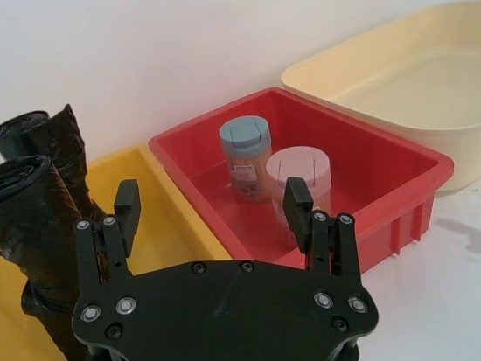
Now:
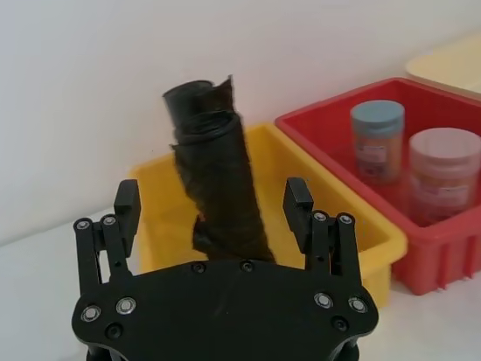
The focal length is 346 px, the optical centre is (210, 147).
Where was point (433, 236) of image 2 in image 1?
hidden
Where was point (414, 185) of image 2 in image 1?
[274, 208]
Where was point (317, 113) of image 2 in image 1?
[194, 130]
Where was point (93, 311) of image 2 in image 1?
on the gripper
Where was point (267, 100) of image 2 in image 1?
[143, 119]
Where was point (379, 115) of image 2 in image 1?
[243, 134]
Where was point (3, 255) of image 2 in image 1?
out of view
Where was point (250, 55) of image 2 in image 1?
[117, 72]
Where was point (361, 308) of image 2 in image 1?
on the gripper
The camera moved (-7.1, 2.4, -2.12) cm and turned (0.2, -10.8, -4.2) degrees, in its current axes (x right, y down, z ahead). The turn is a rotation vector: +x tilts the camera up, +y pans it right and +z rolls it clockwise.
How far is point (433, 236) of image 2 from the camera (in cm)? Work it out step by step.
Match in image 1: hidden, so can't triangulate
Depth by eye: about 21.4 cm
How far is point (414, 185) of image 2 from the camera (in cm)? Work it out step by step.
Match in image 1: (274, 208)
Lens distortion: small
Corrected for the turn = (274, 208) rotated by (-0.2, 10.8, 4.2) degrees = (340, 220)
Parallax in x = 340 - 414 = -74 px
Pixels from centre = 340 - 210 = 130 px
Depth = (focal length * move right - pixels from centre * move ahead) / parallax = (346 * (-7.1) - 130 * (-2.12)) / (-74) = (-2456.6 - (-275.6)) / (-74) = -2181 / (-74) = 29.5 cm
